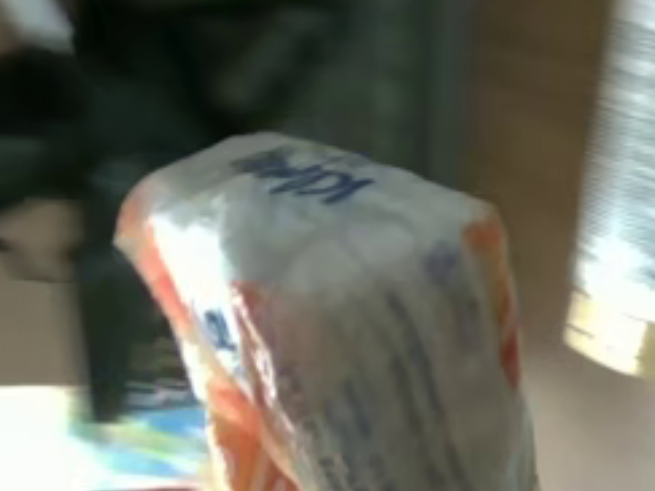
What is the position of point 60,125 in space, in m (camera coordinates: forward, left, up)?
(0.351, 0.101, 0.045)

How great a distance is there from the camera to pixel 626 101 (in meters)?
0.30

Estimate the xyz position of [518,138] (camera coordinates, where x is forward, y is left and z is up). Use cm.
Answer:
(54.4, -12.0, 6.6)

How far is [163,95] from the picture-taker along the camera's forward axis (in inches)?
13.33

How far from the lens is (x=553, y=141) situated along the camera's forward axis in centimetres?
49.2

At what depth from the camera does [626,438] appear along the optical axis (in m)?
0.41

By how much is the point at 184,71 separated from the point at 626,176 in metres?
0.17

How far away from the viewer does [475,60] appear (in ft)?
2.05

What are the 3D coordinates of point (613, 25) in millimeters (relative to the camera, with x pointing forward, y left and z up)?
(422, -139, 106)

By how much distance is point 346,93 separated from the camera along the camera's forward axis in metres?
0.62

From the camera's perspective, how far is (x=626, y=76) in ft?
0.99

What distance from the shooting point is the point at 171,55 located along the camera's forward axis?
33.4 centimetres

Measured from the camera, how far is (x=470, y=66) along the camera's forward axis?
63.2cm
